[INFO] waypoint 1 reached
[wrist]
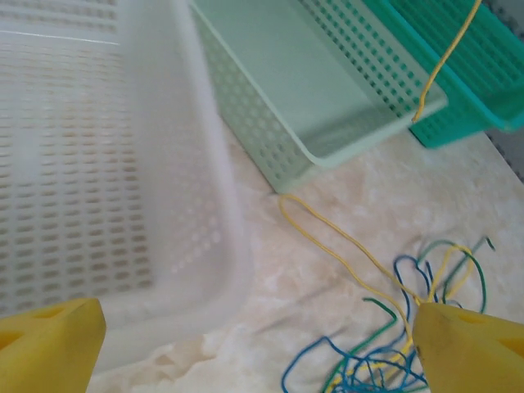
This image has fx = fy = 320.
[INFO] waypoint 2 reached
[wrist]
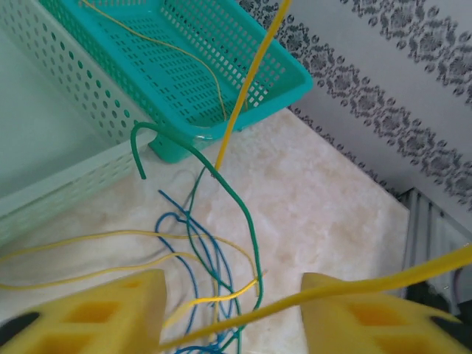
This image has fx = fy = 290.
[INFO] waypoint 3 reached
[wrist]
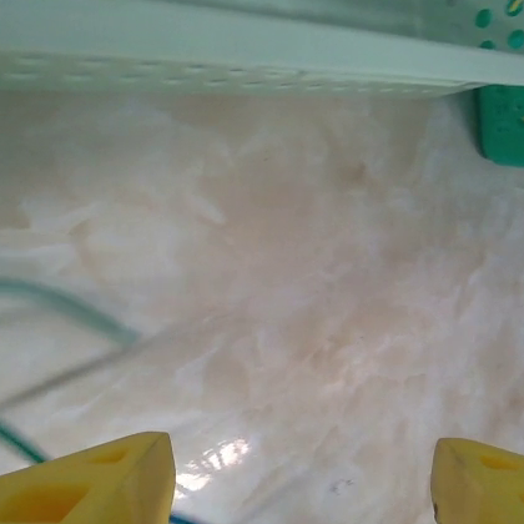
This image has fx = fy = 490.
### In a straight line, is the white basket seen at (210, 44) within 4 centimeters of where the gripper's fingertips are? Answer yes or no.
No

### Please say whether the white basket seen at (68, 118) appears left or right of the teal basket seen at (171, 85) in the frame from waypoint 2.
Left

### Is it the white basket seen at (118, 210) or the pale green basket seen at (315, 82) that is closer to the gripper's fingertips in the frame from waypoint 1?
The white basket

